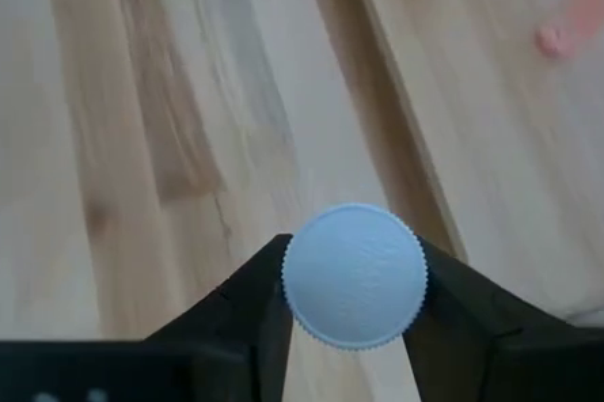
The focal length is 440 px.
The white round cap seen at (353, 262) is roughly 1.0 inches across.
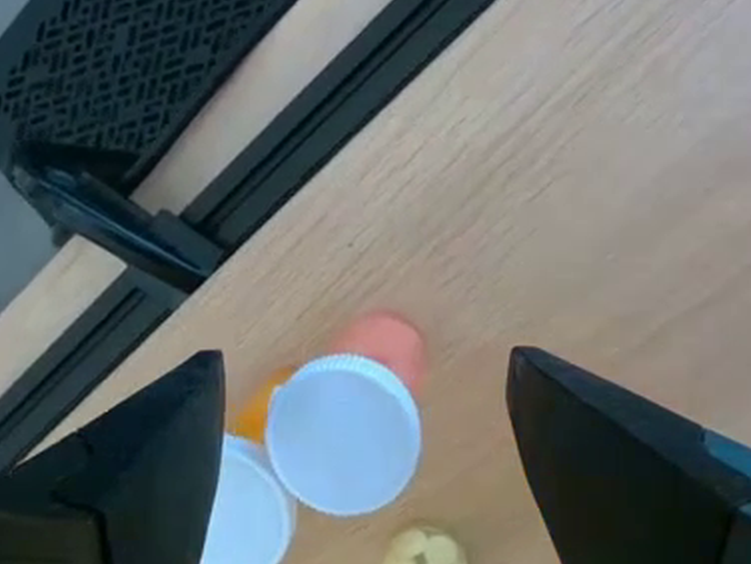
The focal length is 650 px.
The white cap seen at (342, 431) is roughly 1.0 inches across.
